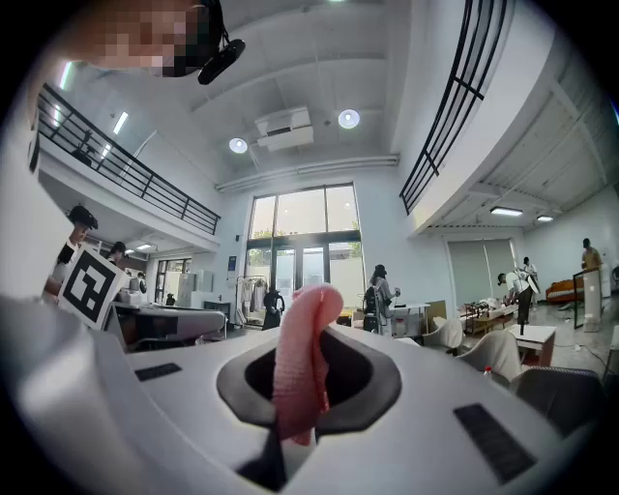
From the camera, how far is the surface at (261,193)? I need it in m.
4.778 m.
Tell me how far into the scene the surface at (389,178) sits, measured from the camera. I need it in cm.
398.0 cm.
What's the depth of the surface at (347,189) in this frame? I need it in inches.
176.1 in.
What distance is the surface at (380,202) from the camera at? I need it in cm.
384.6 cm.
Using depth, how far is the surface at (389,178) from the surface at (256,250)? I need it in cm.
474.9 cm.
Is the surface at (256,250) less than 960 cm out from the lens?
Yes.
